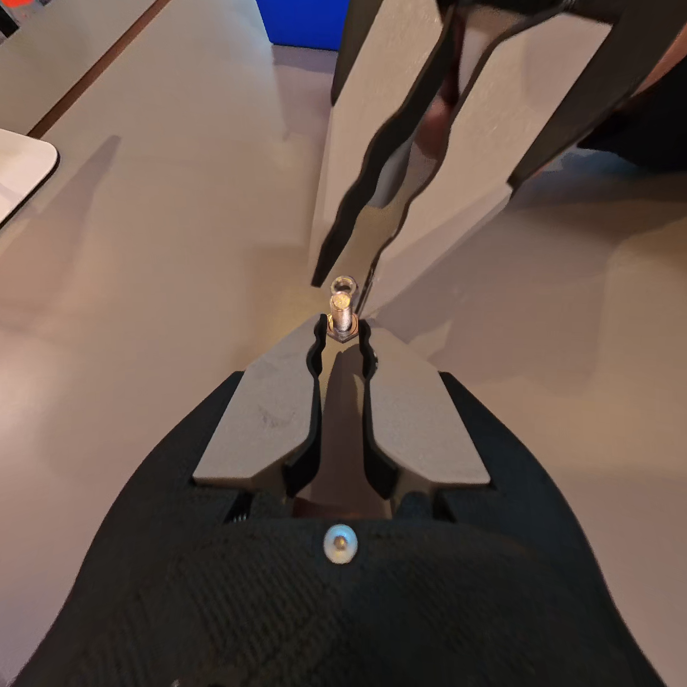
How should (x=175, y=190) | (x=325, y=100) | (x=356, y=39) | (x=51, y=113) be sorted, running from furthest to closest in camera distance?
(x=51, y=113) → (x=325, y=100) → (x=175, y=190) → (x=356, y=39)

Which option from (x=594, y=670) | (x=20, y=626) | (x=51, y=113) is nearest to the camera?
(x=594, y=670)

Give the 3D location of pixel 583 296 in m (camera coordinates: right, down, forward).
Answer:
(0.145, -0.029, 0.175)

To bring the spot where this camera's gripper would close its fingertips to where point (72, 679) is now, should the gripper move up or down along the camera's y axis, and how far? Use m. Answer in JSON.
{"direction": "down", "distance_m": 0.058}

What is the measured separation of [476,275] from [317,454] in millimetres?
162

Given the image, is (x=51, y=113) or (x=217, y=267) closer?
(x=217, y=267)

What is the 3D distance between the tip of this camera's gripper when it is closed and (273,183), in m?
0.148

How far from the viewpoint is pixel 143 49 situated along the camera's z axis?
31.5 cm

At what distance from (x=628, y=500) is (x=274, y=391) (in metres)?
0.177

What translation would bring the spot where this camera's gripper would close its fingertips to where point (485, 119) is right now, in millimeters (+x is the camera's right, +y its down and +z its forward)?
(43, -52, -66)

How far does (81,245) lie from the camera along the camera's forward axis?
22.6 cm

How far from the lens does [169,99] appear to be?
28.0 centimetres

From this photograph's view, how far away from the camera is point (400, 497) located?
71 mm

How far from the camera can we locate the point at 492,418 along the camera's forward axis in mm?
78

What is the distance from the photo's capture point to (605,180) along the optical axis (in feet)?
0.661

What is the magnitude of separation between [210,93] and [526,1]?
298 millimetres

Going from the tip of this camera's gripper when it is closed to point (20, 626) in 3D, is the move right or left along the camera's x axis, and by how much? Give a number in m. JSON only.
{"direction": "left", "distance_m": 0.161}

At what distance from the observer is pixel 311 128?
0.248m

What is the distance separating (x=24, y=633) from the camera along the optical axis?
143mm

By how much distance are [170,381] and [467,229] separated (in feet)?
0.601

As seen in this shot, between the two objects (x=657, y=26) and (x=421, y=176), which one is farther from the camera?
(x=421, y=176)

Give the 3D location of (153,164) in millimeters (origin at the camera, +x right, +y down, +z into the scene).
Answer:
(-165, -155, 250)

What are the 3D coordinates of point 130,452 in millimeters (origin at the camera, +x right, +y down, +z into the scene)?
(-125, 64, 169)

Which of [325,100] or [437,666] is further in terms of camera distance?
[325,100]

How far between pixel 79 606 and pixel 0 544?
19.6cm

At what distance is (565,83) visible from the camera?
7.8 cm

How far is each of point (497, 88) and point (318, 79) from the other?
0.855 feet
